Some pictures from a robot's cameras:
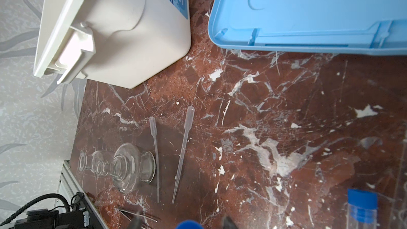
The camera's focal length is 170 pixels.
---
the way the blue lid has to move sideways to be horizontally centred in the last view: left.
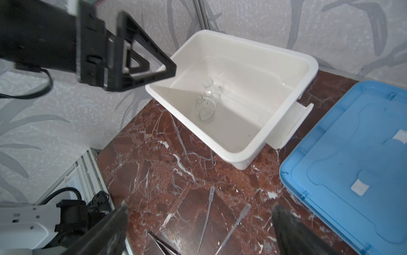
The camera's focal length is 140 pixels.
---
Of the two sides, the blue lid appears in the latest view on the right.
